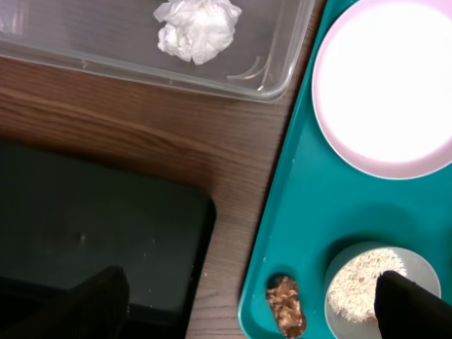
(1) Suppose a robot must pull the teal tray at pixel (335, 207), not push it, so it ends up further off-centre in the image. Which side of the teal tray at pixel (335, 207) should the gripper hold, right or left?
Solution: right
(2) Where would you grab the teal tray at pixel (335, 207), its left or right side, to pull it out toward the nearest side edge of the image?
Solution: right
